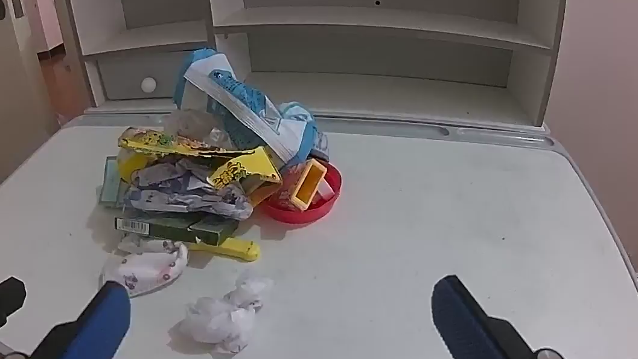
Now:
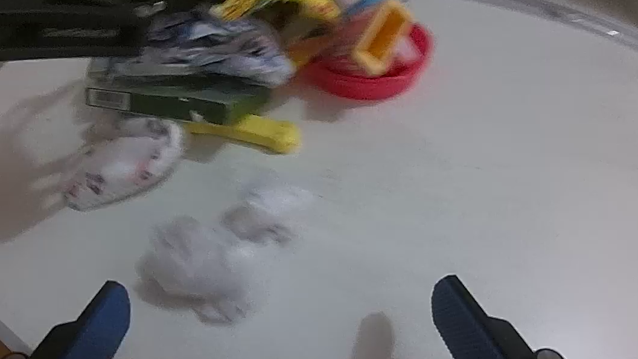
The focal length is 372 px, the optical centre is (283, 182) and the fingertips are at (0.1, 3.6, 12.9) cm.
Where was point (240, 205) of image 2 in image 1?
[234, 289]
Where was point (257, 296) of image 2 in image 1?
[247, 338]
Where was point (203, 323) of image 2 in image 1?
out of view
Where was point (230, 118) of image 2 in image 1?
[219, 241]
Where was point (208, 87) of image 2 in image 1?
[200, 220]
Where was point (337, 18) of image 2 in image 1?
[280, 177]
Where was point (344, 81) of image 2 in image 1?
[285, 214]
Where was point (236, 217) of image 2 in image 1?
[233, 296]
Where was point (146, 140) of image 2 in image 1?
[165, 254]
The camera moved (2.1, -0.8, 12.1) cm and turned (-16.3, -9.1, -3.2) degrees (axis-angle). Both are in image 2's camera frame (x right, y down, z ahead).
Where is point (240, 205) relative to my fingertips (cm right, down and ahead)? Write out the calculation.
Same point in image 1: (234, 289)
Lens distortion: small
Corrected for the turn = (234, 289) rotated by (16.3, 9.1, 3.2) degrees = (292, 179)
Shift in x = 292 - 240 = 52 px
Pixels from centre = 292 - 283 = 9 px
Depth = (focal length * move right - pixels from centre * move ahead) / shift = (372 * 2.1 - 9 * 12.1) / 52 = (781.2 - 108.9) / 52 = 672.3 / 52 = 12.9 cm
Right of the camera = (x - centre x) * depth / focal length = (240 - 283) * 12.9 / 372 = -1.5 cm
Down from the camera = (y - centre y) * depth / focal length = (205 - 182) * 12.9 / 372 = 0.8 cm
Offset = (right, down, depth) - fingertips = (-1.5, 0.8, 12.9) - (0.1, 3.6, 12.9) = (-1.6, -2.8, 0.0) cm
Is that point where the fingertips would close? no
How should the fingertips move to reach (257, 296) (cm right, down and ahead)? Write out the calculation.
Same point in image 1: (247, 338)
Lens distortion: too large to triangulate
Depth ~ 14.0 cm
Right of the camera = (x - centre x) * depth / focal length = (257 - 283) * 14.0 / 372 = -1.0 cm
Down from the camera = (y - centre y) * depth / focal length = (296 - 182) * 14.0 / 372 = 4.3 cm
Offset = (right, down, depth) - fingertips = (-1.0, 4.3, 14.0) - (0.1, 3.6, 12.9) = (-1.1, 0.7, 1.1) cm
Is that point where the fingertips would close? maybe
